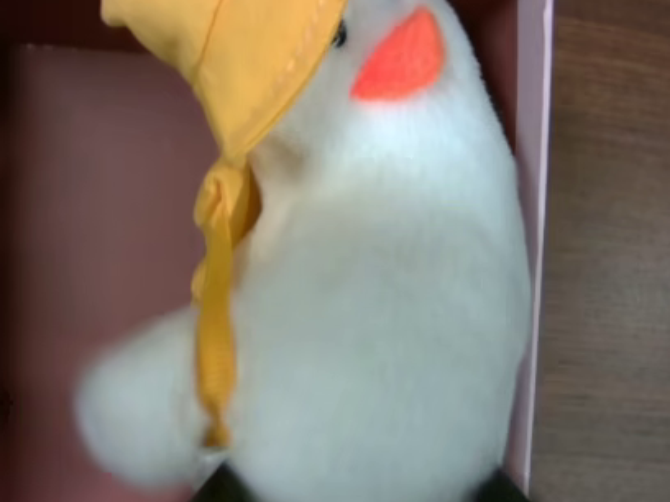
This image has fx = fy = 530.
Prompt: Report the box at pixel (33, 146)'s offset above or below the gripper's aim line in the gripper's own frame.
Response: 2.5cm up

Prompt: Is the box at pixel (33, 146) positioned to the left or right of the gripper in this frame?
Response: left

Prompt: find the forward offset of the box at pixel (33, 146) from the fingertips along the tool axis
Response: 10.6cm

